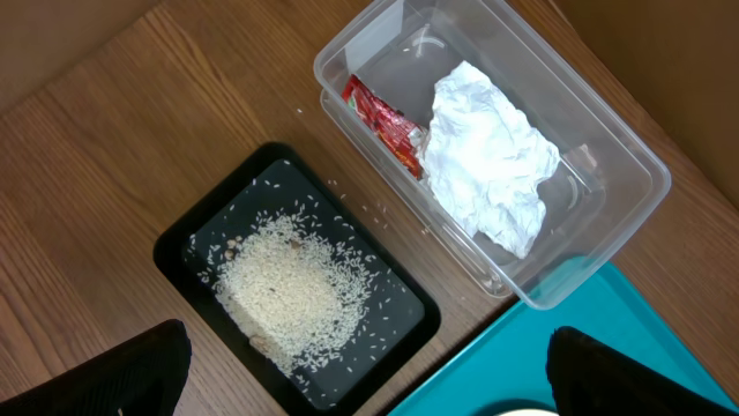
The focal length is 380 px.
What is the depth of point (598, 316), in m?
0.432
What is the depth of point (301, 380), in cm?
41.5
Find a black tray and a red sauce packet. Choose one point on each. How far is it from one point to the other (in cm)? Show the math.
Black tray: at (401, 324), depth: about 42.5 cm
Red sauce packet: at (388, 125), depth: about 42.9 cm
Offset across the image: about 22.6 cm
Depth offset = 42.9 - 42.5 = 0.4 cm
Total distance = sqrt(offset across the image^2 + depth offset^2) = sqrt(22.6^2 + 0.4^2) = 22.6 cm
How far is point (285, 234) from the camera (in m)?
0.431
